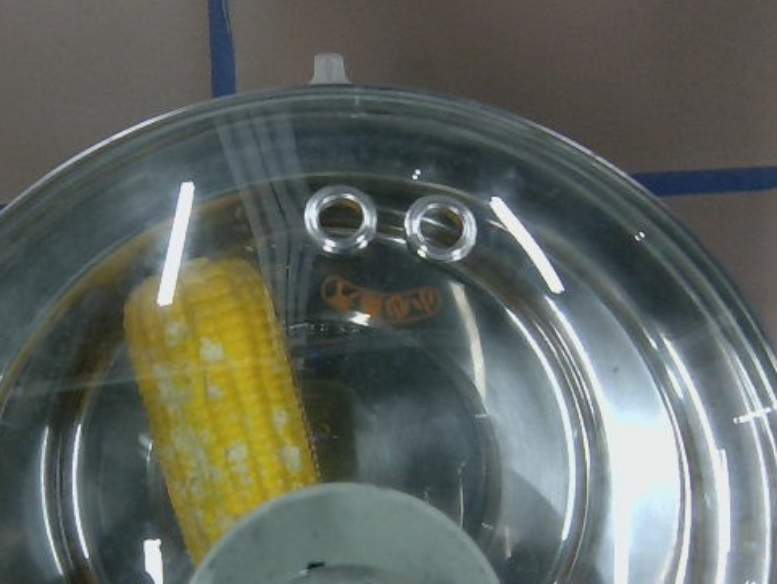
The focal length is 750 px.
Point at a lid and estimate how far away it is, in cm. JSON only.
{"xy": [526, 399], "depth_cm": 25.9}
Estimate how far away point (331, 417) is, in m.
0.28
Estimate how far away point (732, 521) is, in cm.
20.6
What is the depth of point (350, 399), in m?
0.28
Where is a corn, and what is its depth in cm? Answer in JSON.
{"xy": [232, 449], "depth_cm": 23.4}
